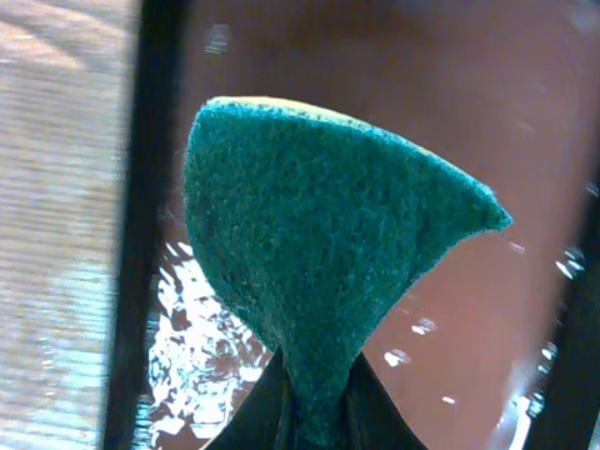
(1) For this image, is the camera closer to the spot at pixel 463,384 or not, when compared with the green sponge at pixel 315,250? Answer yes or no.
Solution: No
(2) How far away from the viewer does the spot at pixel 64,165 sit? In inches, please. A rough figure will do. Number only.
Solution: 7
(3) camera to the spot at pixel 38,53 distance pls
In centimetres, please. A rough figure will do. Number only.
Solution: 16
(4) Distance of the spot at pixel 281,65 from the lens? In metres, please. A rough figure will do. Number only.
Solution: 0.16
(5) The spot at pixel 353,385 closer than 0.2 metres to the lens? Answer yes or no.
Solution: Yes
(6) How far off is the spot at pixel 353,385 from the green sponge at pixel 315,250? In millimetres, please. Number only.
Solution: 26
